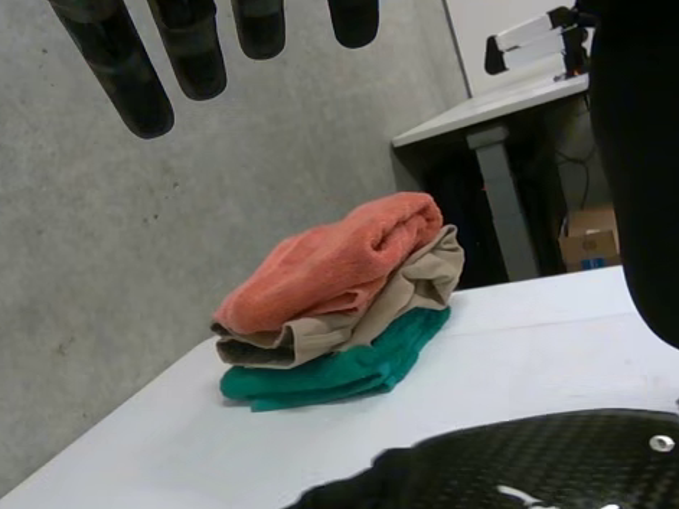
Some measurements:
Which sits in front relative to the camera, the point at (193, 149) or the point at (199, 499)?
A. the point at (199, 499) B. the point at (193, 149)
A
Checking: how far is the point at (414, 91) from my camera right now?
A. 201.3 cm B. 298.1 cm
A
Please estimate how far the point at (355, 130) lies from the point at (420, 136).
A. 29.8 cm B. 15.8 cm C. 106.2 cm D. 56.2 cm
A
